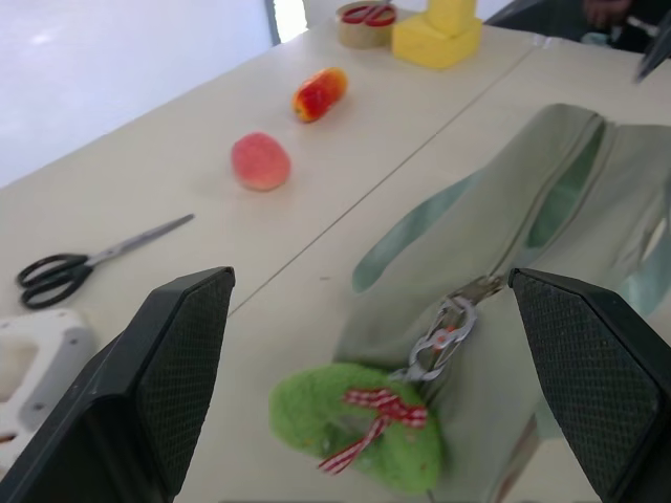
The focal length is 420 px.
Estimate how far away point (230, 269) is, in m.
0.100
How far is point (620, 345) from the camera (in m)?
0.064
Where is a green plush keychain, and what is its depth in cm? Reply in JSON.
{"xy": [362, 422], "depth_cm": 15.7}
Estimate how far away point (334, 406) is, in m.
0.158
